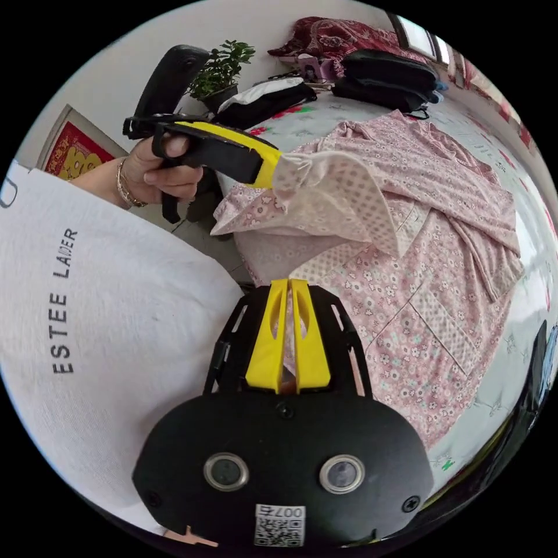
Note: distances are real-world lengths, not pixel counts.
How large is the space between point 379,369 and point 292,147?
17.93 inches

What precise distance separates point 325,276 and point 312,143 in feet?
1.047

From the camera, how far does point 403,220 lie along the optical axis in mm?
184

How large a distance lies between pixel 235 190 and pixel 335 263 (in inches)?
9.87

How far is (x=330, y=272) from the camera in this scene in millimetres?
194

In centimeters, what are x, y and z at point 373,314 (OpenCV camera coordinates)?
(11.2, 3.5, 17.1)

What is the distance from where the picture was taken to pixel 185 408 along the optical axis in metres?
0.043

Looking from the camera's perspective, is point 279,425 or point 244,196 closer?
point 279,425

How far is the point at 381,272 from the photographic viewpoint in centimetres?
17.8

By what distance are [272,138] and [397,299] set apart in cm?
48.2

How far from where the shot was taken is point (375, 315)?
170mm

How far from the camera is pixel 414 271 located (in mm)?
165

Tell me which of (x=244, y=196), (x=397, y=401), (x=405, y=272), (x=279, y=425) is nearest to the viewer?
(x=279, y=425)

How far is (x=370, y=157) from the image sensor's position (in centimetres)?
22.2

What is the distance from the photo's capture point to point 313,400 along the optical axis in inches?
1.83

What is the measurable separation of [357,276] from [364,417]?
16.5 cm

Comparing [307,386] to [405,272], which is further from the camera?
[405,272]

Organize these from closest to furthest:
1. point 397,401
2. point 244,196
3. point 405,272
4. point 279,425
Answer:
point 279,425
point 397,401
point 405,272
point 244,196

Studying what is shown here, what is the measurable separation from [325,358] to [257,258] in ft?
0.647

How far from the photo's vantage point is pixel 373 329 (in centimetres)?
16.5

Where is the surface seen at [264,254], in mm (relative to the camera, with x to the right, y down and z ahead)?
(-19, -44, 238)

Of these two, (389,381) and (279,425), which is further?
(389,381)

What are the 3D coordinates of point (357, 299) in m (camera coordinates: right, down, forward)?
(0.093, 0.017, 0.178)
